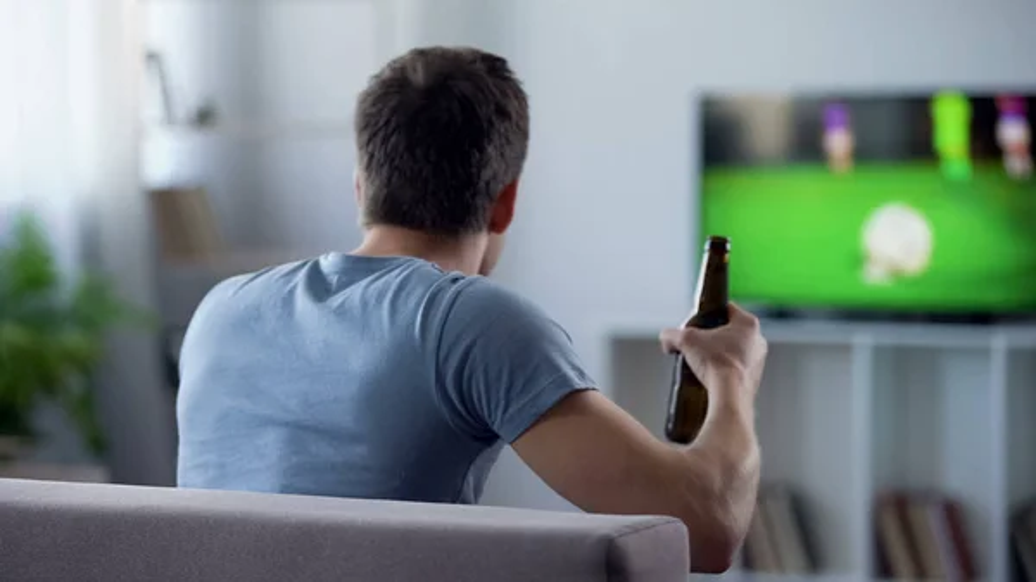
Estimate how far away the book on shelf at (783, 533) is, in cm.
463.7
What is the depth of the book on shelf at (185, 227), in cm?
480.9
